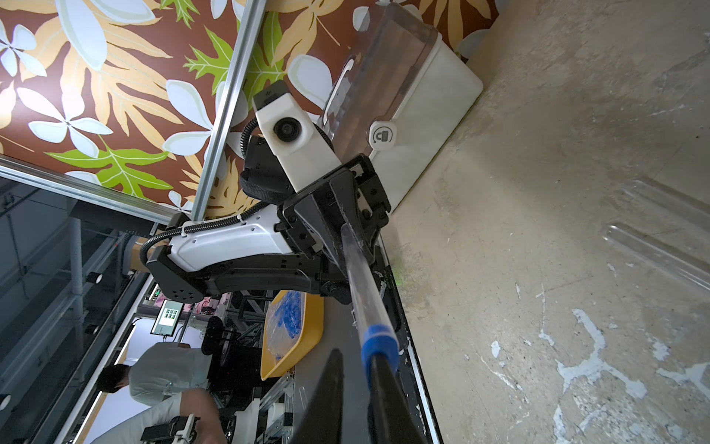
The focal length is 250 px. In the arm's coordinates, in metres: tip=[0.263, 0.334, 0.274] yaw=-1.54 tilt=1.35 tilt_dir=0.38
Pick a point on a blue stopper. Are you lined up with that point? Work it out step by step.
Blue stopper: pixel (379, 339)
Going straight down, the gripper lands at: (624, 411)
Error right in the image ≈ 0.010 m (measured in the arm's xy plane; from this camera angle, the point appears left of the landing spot)
Error up in the image ≈ 0.007 m
Image right, in the arm's axes = (cos(yaw), sin(yaw)) = (cos(-1.54), sin(-1.54)) = (0.031, -1.000)
Image up, in the arm's axes = (-sin(yaw), cos(yaw)) = (1.000, 0.031)
Move = error right × image right + error up × image up = 0.010 × (0.031, -1.000) + 0.007 × (1.000, 0.031) = (0.007, -0.010) m
New position = tip + move = (0.263, 0.334) + (0.007, -0.010) = (0.270, 0.324) m
Length of the move = √(0.007² + (-0.010)²) = 0.012 m
Lined up (within 0.02 m)? 0.012 < 0.02, so yes
